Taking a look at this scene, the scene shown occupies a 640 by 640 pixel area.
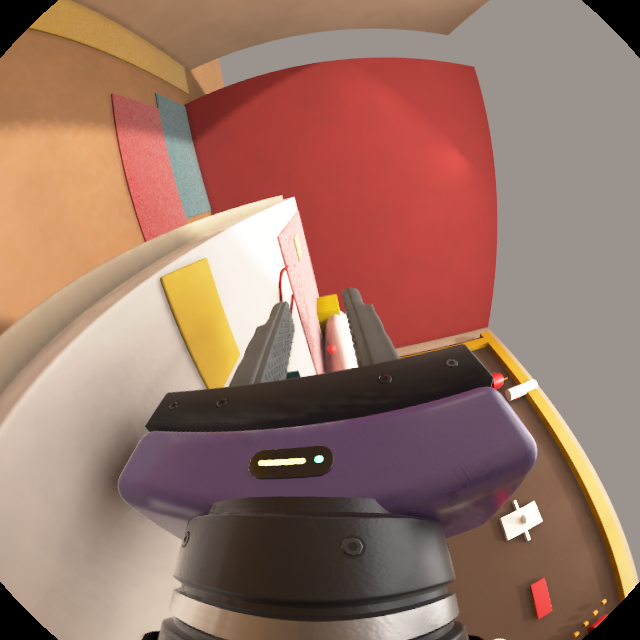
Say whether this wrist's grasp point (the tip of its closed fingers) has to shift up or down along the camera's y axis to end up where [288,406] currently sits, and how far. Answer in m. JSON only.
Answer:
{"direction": "down", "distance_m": 0.032}

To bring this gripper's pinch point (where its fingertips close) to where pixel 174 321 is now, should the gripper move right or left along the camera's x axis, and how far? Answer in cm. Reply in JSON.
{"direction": "left", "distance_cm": 8.5}

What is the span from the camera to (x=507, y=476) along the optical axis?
33mm

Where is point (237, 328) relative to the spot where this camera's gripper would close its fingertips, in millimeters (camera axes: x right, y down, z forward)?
(-75, 16, 37)

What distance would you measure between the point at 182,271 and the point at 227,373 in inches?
3.30

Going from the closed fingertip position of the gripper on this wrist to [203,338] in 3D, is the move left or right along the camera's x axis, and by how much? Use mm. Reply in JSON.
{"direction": "left", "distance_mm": 77}

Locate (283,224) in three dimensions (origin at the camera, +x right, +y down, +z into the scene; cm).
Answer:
(-9.0, -23.5, 57.9)

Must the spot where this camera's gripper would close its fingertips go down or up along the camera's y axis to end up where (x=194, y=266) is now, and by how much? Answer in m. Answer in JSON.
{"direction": "up", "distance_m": 0.030}

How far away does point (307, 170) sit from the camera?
1.539 meters

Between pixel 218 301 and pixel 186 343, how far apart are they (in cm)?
5.9

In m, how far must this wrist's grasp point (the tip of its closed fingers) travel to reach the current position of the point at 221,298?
0.084

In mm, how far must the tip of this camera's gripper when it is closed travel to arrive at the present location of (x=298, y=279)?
464

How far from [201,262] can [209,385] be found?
8.9cm

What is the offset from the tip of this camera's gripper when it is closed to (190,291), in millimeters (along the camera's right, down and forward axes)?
(-84, -11, -37)

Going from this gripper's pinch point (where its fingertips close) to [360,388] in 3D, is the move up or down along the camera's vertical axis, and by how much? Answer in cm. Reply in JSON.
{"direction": "down", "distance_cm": 2.7}

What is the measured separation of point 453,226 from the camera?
5.681 feet

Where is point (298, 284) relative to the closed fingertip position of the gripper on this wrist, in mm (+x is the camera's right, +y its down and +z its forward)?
(-53, -82, 435)

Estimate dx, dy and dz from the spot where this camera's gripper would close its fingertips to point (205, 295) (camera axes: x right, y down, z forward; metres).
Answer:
(-0.082, -0.010, -0.017)

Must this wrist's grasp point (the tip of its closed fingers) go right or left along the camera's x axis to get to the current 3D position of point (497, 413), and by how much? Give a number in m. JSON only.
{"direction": "right", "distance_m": 0.042}

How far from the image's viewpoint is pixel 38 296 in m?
0.380
